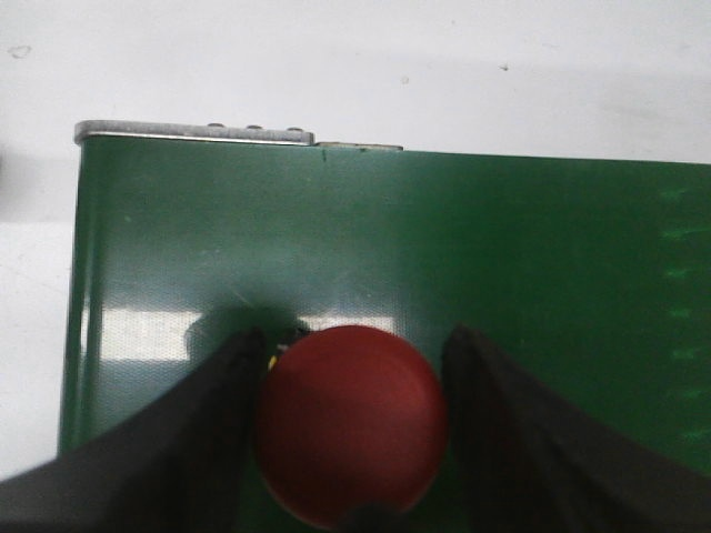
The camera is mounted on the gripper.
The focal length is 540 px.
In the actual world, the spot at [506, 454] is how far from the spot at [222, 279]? About 11.8 centimetres
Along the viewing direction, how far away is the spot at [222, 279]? About 18.3 centimetres
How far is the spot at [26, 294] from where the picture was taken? About 23.7 centimetres
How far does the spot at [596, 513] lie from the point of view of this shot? About 6.7 centimetres
